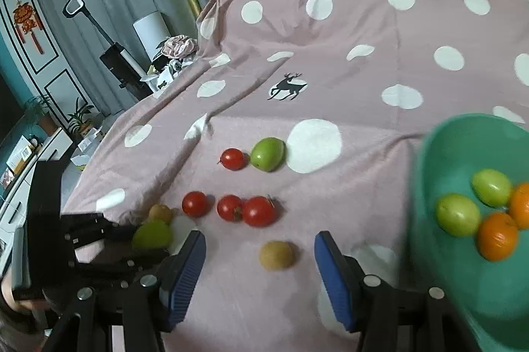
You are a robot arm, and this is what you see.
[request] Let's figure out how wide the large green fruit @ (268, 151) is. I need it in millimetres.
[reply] 36 mm
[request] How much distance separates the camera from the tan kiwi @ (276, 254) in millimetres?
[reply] 179 mm
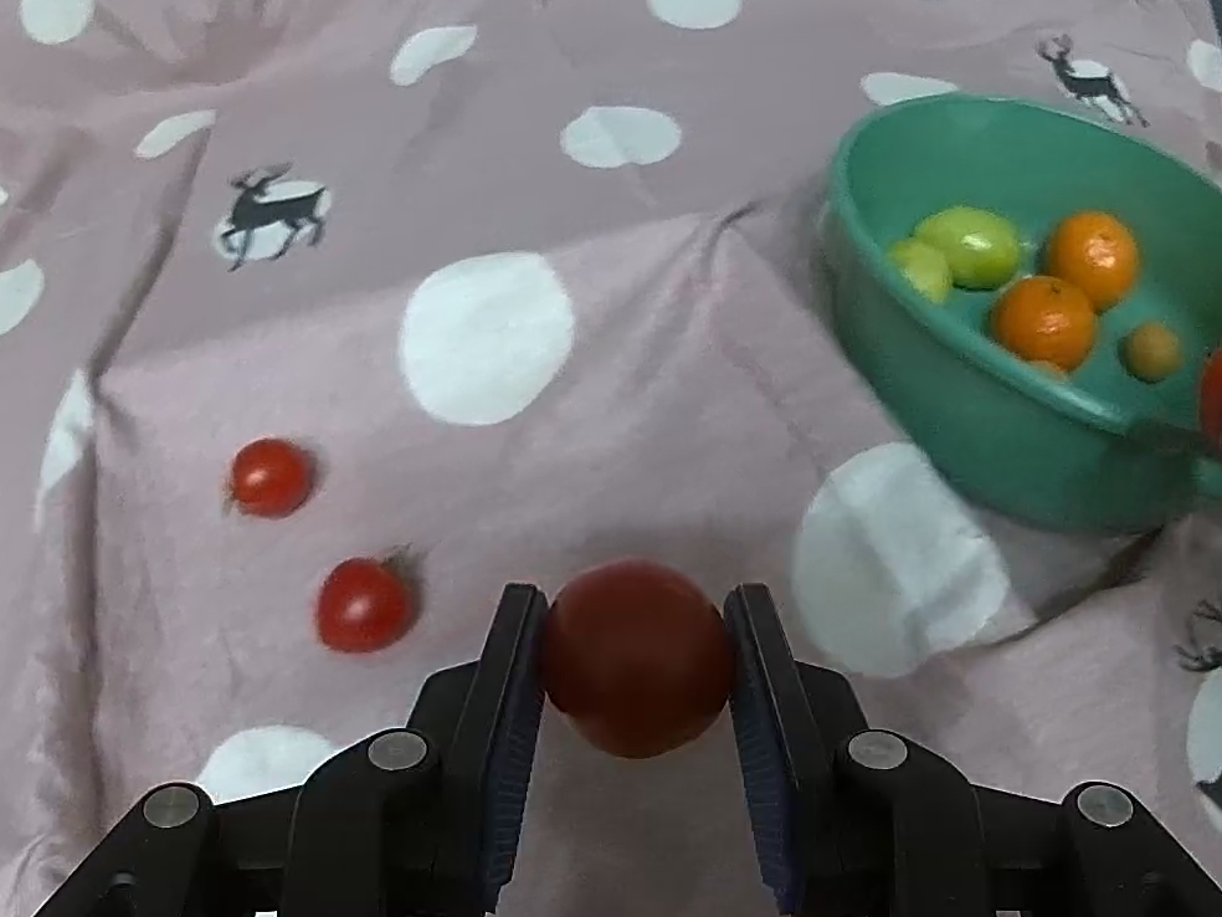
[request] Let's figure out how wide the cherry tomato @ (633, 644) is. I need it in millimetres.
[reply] 30 mm
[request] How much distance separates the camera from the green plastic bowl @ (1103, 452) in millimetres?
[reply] 186 mm
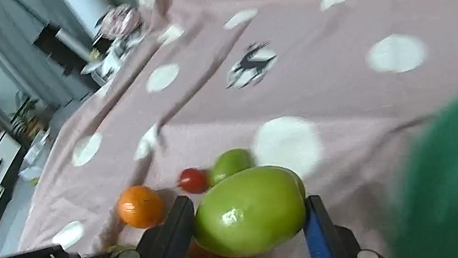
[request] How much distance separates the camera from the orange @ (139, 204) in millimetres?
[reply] 262 mm
